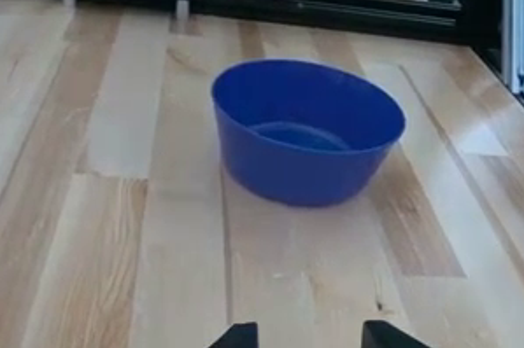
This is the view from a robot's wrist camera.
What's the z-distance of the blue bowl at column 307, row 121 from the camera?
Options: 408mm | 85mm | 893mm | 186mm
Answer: 408mm
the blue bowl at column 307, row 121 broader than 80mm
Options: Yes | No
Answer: Yes
